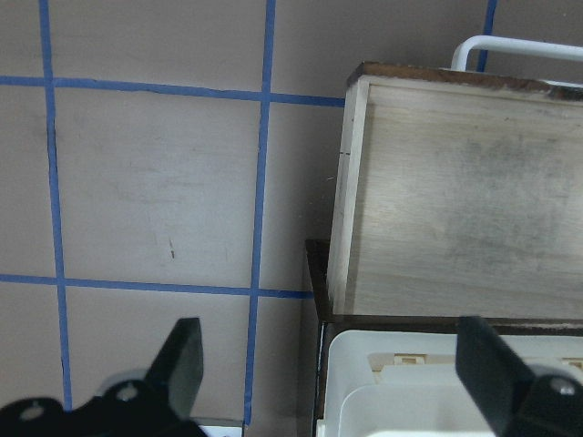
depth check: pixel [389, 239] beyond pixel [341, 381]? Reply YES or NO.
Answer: YES
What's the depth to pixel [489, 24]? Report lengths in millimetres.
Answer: 468
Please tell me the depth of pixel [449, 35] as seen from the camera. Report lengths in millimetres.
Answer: 470
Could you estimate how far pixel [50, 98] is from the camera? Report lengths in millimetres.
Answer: 475
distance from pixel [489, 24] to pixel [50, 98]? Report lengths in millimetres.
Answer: 495
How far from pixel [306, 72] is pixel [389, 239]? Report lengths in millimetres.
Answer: 215
